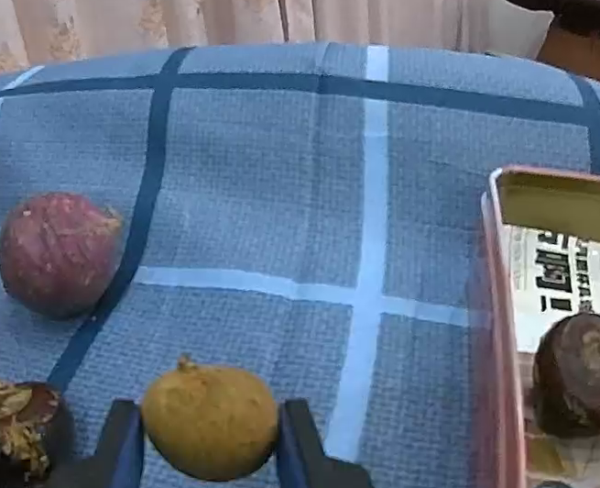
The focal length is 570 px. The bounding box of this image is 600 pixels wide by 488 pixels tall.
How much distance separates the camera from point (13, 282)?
0.632ft

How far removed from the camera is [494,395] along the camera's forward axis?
0.137m

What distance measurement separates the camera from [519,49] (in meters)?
2.306

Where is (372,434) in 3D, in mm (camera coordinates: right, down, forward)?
(24, 58, 166)

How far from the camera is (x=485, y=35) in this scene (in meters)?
2.338

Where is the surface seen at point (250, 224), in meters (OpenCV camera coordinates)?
(-0.021, -0.009, 0.244)

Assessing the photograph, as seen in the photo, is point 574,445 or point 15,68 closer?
point 574,445

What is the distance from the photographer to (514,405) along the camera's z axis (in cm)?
12.0

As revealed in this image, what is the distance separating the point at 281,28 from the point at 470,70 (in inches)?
44.74

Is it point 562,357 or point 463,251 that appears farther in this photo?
point 463,251

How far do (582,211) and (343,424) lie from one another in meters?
0.129

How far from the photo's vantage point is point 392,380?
0.183 meters

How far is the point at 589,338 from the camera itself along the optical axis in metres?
0.159

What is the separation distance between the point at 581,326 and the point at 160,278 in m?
0.164

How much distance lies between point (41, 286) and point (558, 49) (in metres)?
1.989

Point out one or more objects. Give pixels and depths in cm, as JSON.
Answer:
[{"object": "dark cracked chestnut-like fruit", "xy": [8, 436], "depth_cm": 14.0}, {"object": "dark stool", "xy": [583, 16], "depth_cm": 159.2}]

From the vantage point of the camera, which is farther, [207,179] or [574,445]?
[207,179]

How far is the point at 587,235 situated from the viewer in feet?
0.703
